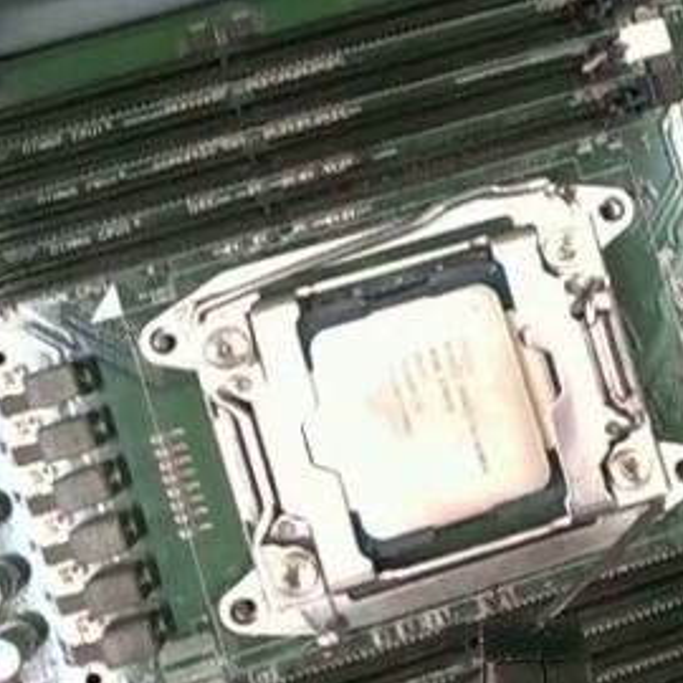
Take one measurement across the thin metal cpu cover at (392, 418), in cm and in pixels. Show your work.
Actual size ≈ 8.4 cm
Opposite edges: (225, 470), (632, 346)
Size in pixels = √((632 - 225)² + (470 - 346)²) = 425 px
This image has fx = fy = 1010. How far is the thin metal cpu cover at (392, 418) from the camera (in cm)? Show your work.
Distance from the camera = focal length × actual size / size in pixels = 1010 × 8.4 / 425 = 20.0 cm
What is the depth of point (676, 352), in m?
0.209
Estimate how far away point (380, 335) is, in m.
0.194
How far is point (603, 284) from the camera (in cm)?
20.2
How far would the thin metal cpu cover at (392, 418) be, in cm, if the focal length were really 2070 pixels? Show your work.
Distance from the camera = focal length × actual size / size in pixels = 2070 × 8.4 / 425 = 40.9 cm
